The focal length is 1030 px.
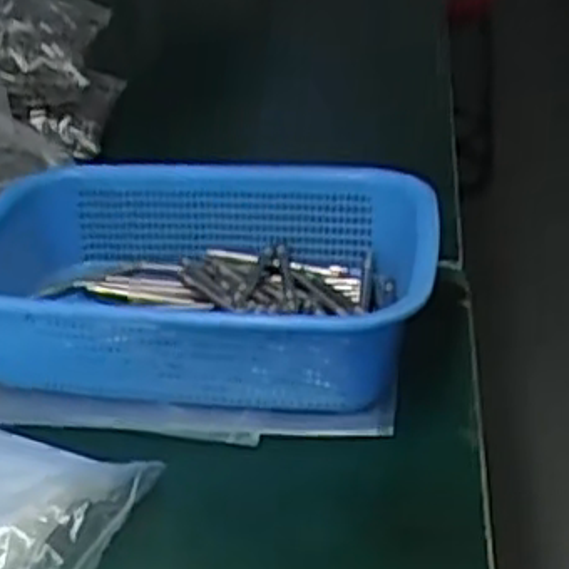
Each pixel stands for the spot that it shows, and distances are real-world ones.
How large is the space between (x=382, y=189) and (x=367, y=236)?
0.103 feet

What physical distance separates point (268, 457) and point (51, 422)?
0.446ft

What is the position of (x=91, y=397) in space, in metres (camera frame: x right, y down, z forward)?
(-0.115, 0.067, 0.605)

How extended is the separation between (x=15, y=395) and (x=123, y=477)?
5.14 inches

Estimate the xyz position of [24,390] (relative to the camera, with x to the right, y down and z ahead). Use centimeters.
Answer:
(-15.6, 6.3, 60.8)

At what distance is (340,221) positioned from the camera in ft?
2.308

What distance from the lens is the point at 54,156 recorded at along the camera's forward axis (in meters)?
0.907

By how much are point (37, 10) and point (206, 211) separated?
0.371 metres

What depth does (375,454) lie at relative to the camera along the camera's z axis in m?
0.558

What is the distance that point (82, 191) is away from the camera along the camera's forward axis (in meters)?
0.738

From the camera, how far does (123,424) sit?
0.592 metres

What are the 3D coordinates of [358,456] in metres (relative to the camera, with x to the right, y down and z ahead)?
(0.040, 0.093, 0.558)

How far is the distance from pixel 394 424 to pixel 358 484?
4.3cm

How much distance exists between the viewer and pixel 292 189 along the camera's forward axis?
0.707m

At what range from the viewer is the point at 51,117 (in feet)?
3.201

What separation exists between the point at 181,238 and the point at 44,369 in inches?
6.69

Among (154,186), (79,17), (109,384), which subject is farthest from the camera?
(79,17)

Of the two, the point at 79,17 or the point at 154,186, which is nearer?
the point at 154,186

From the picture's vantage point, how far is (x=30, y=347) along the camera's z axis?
59.8 centimetres

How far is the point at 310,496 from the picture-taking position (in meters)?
0.542

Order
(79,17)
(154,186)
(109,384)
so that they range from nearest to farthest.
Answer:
1. (109,384)
2. (154,186)
3. (79,17)
